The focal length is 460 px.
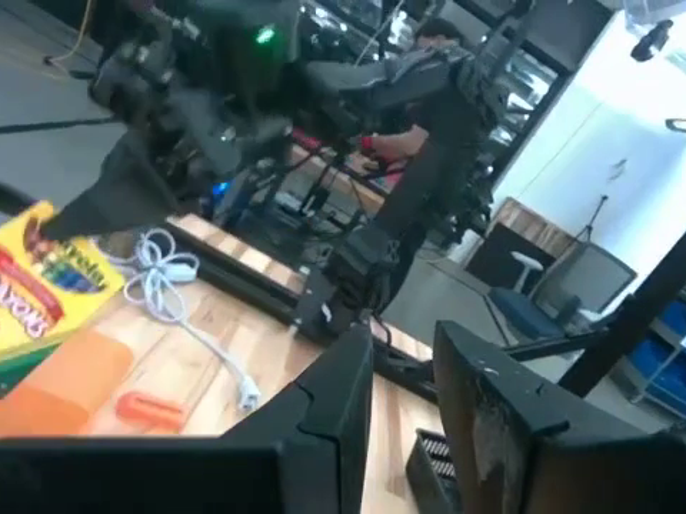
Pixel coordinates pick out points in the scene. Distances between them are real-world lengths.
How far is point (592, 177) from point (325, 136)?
478.6 centimetres

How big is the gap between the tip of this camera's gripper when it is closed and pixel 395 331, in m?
0.743

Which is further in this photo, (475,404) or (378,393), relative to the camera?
(378,393)

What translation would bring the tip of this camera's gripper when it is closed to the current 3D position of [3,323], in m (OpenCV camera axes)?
(-0.206, 0.017, 0.158)

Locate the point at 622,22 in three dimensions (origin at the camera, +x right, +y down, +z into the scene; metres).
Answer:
(2.623, -2.208, 4.206)

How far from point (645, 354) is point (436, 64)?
4.815 m

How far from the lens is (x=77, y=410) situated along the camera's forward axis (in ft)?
1.259

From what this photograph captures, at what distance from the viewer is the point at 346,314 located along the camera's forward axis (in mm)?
684

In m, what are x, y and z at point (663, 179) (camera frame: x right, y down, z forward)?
(2.938, -0.714, 4.077)

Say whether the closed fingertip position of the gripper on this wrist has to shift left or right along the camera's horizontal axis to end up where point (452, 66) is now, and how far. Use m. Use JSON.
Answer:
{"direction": "right", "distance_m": 0.105}

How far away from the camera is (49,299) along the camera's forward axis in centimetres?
28.2

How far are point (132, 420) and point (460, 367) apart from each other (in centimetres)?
40.5

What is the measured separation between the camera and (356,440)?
0.233 feet

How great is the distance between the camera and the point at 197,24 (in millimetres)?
303

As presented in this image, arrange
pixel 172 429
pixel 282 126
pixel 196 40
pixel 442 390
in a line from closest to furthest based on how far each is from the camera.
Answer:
pixel 442 390
pixel 196 40
pixel 282 126
pixel 172 429

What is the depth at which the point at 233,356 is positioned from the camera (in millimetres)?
561

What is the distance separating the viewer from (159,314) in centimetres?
54.7

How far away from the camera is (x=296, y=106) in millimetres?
385

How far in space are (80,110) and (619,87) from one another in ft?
15.246

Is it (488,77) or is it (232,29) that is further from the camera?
(488,77)

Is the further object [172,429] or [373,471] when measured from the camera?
[373,471]

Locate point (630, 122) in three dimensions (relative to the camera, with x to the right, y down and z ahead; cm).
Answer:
(272.9, -128.0, 424.2)

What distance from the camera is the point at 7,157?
99.26 inches

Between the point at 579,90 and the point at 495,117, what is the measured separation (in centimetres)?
458.7

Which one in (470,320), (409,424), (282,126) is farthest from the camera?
(470,320)

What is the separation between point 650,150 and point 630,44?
100.0 cm

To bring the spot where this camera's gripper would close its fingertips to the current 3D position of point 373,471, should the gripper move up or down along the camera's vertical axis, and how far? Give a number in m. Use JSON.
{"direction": "down", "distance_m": 0.220}
